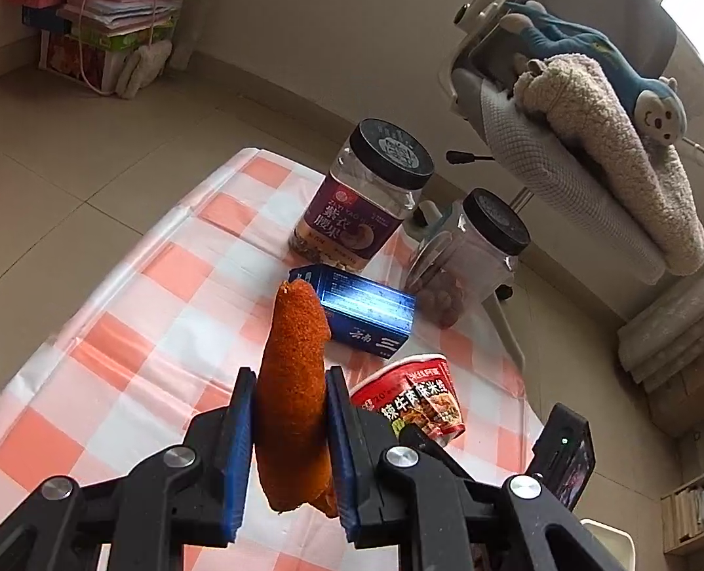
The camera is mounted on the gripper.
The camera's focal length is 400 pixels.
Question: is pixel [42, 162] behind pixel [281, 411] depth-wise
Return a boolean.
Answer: true

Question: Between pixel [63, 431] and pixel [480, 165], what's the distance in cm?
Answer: Straight line: 134.2 cm.

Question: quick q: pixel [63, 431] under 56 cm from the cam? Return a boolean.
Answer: true

